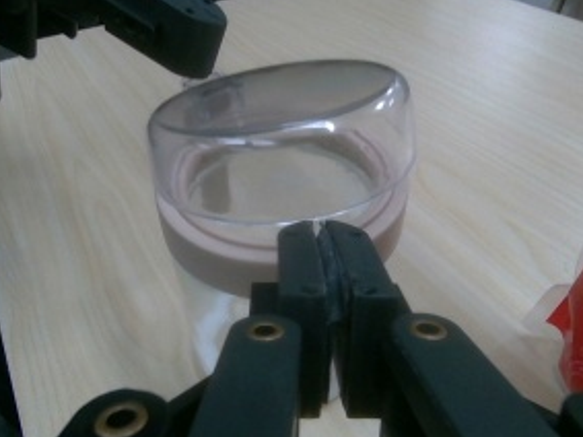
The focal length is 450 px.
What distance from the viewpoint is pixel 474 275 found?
23.6cm

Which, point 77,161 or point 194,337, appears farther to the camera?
point 77,161

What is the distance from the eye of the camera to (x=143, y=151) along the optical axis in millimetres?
315

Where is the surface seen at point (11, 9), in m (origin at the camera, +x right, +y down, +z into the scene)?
(-0.092, -0.069, 0.144)

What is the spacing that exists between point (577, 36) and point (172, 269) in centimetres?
48.1

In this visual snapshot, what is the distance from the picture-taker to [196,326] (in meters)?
0.21

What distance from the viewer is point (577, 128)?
0.34 meters

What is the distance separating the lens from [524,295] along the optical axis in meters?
0.23

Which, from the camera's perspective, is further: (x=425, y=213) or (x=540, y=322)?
(x=425, y=213)

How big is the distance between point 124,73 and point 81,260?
23.0 centimetres

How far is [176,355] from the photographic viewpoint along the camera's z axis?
0.20 meters

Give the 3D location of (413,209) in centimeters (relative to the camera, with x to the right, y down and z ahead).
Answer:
(7.3, -0.6, 27.4)

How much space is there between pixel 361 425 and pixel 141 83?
1.092ft

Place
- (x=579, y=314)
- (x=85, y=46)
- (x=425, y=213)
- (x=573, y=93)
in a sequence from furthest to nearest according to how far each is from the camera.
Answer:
(x=85, y=46) → (x=573, y=93) → (x=425, y=213) → (x=579, y=314)

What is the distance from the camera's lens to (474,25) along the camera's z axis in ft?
1.61

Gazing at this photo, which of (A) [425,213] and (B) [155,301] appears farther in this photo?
(A) [425,213]

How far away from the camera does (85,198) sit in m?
0.28

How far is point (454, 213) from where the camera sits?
0.27 meters

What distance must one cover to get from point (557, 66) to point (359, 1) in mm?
242

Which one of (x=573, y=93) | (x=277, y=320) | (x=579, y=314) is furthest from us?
(x=573, y=93)

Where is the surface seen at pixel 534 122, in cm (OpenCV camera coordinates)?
(18.6, -7.3, 34.8)

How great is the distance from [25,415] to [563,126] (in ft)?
1.27

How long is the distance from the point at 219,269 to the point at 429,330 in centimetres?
5.4
